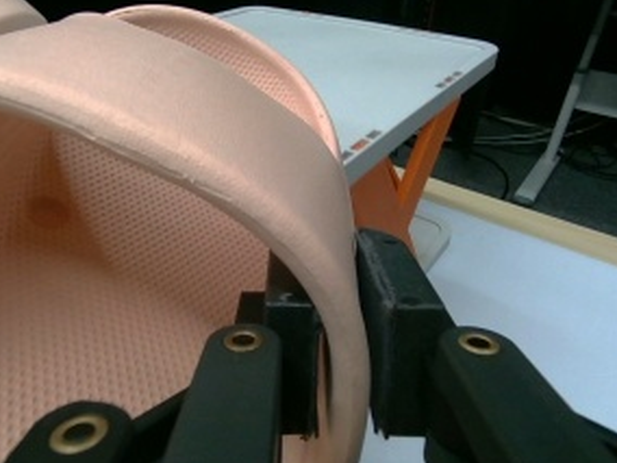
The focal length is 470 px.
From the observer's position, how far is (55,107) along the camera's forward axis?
64 millimetres

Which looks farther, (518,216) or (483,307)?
(518,216)

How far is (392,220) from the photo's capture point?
10.78 inches

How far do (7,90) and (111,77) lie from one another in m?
0.015

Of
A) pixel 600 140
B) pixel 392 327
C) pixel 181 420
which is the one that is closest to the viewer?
pixel 181 420

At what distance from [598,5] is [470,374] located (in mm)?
2274

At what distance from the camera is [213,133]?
7.3 cm

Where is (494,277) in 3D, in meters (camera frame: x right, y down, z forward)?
(0.157, 0.039, 0.409)

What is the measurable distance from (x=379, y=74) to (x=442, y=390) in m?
0.260

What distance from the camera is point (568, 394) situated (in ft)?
1.046

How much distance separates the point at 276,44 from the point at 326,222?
0.985 ft

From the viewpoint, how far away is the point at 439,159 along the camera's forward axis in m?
2.018

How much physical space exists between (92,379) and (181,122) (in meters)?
0.095

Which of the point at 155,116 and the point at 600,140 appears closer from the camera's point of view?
the point at 155,116

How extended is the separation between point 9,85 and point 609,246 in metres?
0.542

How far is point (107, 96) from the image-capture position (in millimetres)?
67

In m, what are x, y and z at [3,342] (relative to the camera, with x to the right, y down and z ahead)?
(-0.083, 0.030, 0.124)

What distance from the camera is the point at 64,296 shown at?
0.146 meters

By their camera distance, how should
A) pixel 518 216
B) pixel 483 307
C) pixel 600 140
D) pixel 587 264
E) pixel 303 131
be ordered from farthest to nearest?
1. pixel 600 140
2. pixel 518 216
3. pixel 587 264
4. pixel 483 307
5. pixel 303 131

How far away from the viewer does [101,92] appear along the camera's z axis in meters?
0.067

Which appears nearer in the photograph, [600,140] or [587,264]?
[587,264]

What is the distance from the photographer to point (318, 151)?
10.0 centimetres

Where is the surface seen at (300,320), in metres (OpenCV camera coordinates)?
(-0.001, 0.014, 0.075)
